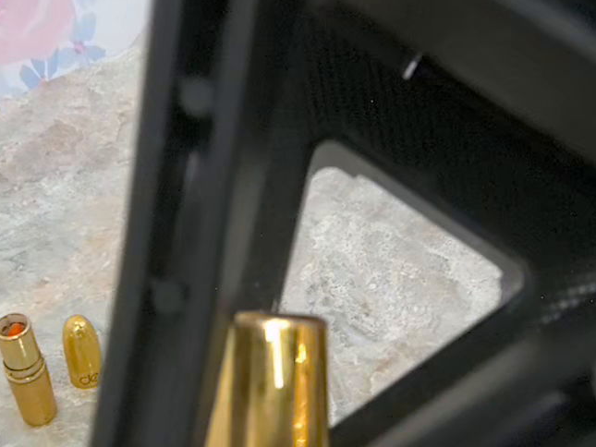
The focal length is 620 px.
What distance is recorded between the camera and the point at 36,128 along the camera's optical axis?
1.806 ft

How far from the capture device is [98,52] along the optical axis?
2.289 ft

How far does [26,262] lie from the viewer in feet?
1.341

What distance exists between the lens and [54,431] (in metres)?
0.305

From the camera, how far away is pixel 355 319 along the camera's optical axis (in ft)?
1.260

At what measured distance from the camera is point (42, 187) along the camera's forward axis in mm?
480

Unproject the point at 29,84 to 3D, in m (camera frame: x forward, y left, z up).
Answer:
(0.633, 0.272, 0.127)

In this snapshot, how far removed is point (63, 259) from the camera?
41.4 centimetres

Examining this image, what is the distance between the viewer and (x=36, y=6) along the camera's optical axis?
618 mm

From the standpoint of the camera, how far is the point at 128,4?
714mm
